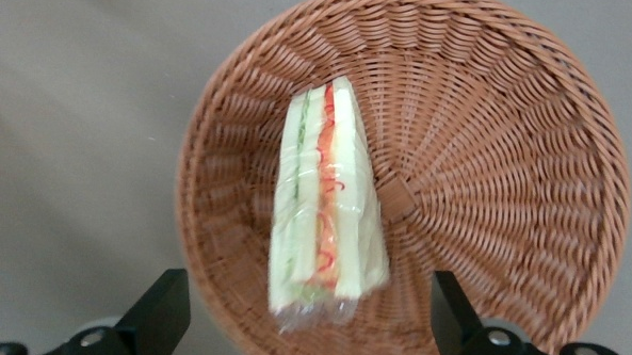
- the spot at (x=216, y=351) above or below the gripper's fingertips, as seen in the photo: below
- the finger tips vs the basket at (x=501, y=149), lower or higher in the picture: lower
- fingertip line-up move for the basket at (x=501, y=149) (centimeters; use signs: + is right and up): (12.7, 2.5)
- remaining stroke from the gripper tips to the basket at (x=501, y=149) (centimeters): 14.1
